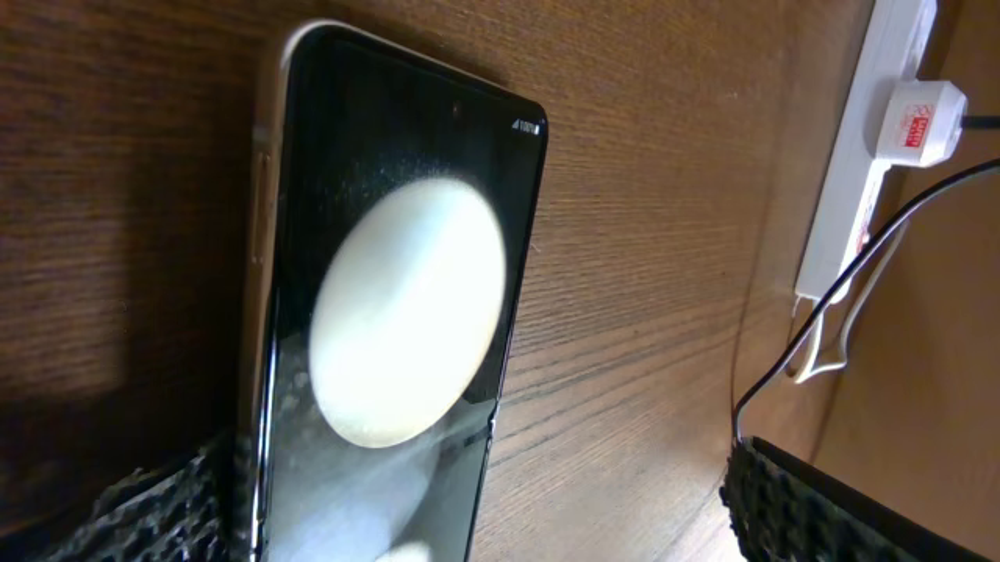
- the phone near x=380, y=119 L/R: left
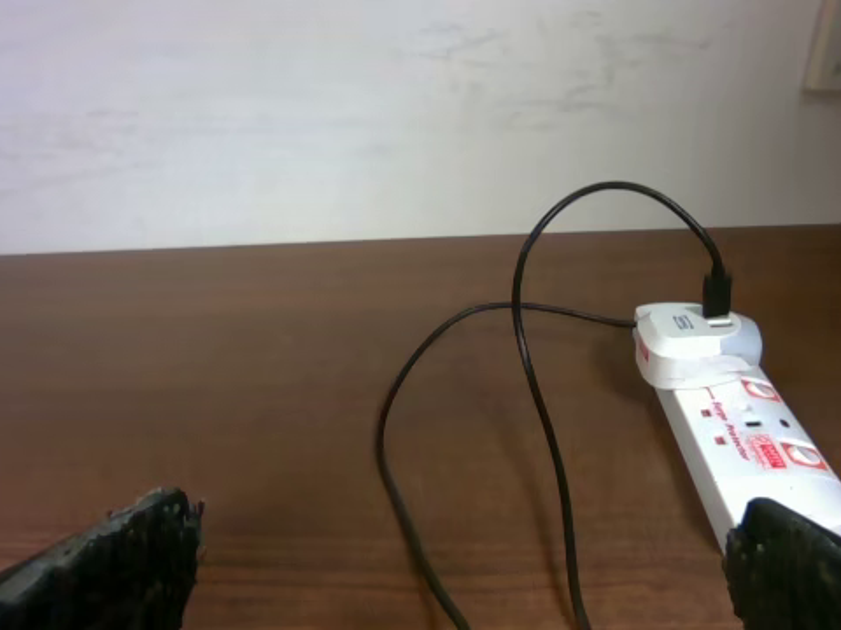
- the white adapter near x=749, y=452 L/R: right
